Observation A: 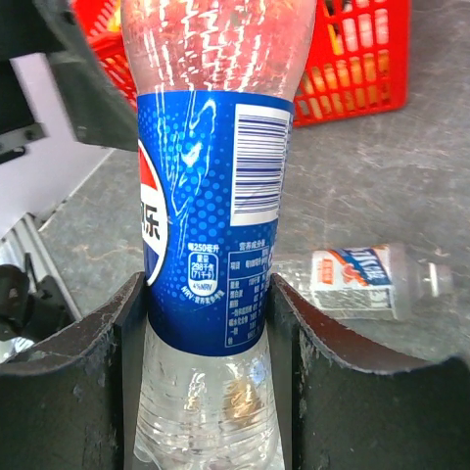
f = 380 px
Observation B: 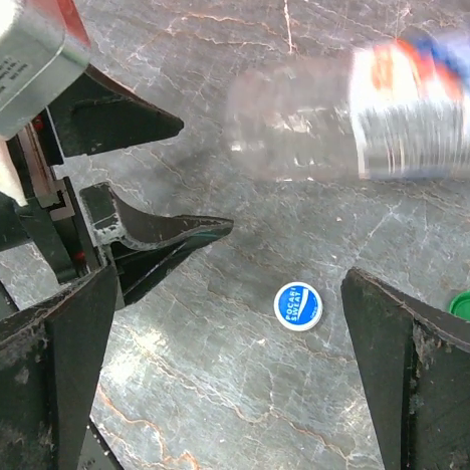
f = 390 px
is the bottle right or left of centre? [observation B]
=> Right
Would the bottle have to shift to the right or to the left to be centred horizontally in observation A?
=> Left
